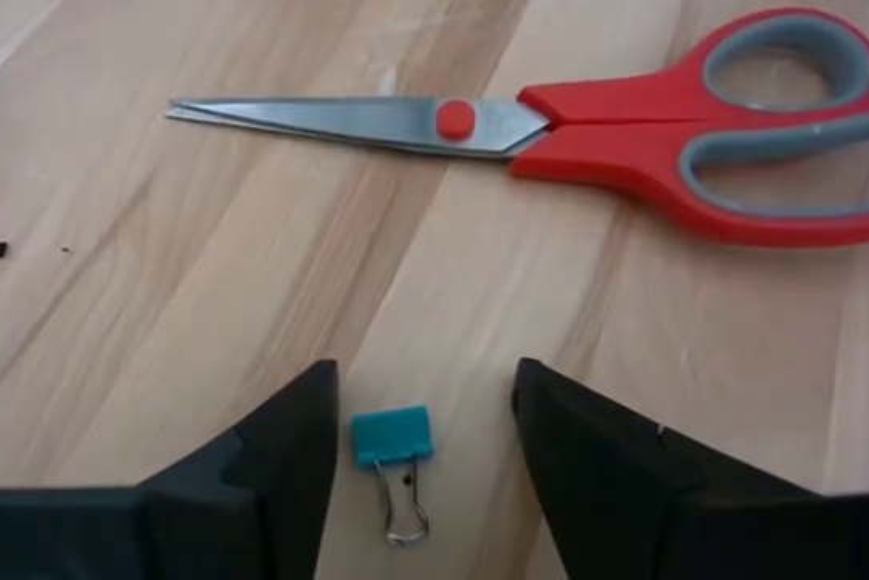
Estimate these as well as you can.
From the wrist camera's point of view, how high or low is the teal binder clip seen at (x=391, y=439) relative to the gripper's aim? Use a full sentence.
Answer:
In the tool frame, the up-or-down offset from the tool line to the teal binder clip seen at (x=391, y=439) is 8 mm down.
Could you estimate how far the scissors seen at (x=630, y=129) is from the camera? Use a full sentence.
Answer:
In camera coordinates, the scissors seen at (x=630, y=129) have a depth of 116 mm.
What's the horizontal offset of the teal binder clip seen at (x=391, y=439) from the tool tip in this view? Use a full sentence.
Answer:
Laterally, the teal binder clip seen at (x=391, y=439) lies away from the gripper tips by 7 mm left.
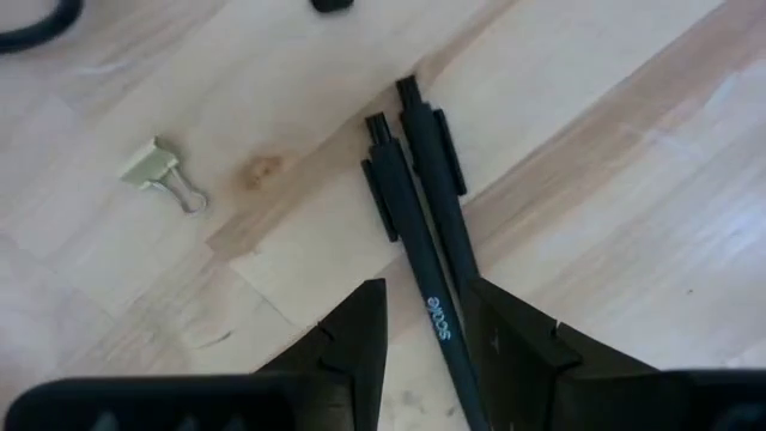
From the wrist camera's point of view, how high or low is the beige binder clip seen at (x=162, y=170) relative to the gripper's aim? Use a full sentence.
Answer:
In the tool frame, the up-or-down offset from the tool line to the beige binder clip seen at (x=162, y=170) is 28 mm up.
Could you estimate how far the beige binder clip seen at (x=162, y=170) is from the camera? Use a full sentence.
Answer:
In camera coordinates, the beige binder clip seen at (x=162, y=170) has a depth of 124 mm.
What's the horizontal offset of the beige binder clip seen at (x=162, y=170) from the tool tip in this view? Use a full sentence.
Answer:
Laterally, the beige binder clip seen at (x=162, y=170) lies away from the gripper tips by 82 mm left.
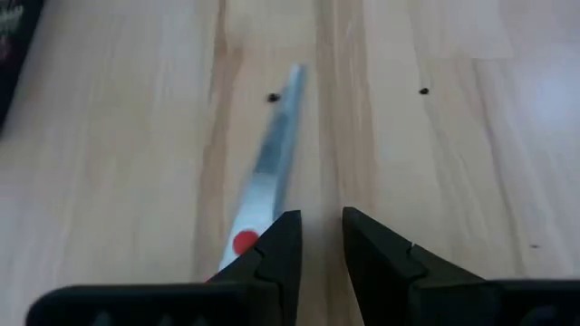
From the wrist camera's point of view, how high or low is the blade seen at (x=276, y=146) relative to the gripper's aim? Use a full sentence.
Answer:
In the tool frame, the up-or-down offset from the tool line to the blade seen at (x=276, y=146) is 20 mm up.
Could you estimate how far the blade seen at (x=276, y=146) is from the camera? Use a full sentence.
Answer:
In camera coordinates, the blade seen at (x=276, y=146) has a depth of 127 mm.
What's the horizontal offset of the blade seen at (x=276, y=146) from the tool tip in this view? Use a full sentence.
Answer:
Laterally, the blade seen at (x=276, y=146) lies away from the gripper tips by 17 mm left.
